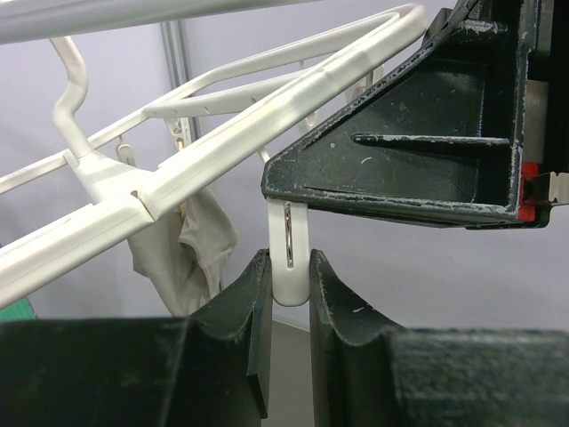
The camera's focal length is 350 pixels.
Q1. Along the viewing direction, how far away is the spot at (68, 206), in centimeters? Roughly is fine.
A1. 53cm.

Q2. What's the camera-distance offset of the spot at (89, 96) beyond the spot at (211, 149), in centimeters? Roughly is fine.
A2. It's 40cm farther away.

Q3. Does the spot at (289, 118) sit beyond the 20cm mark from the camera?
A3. No

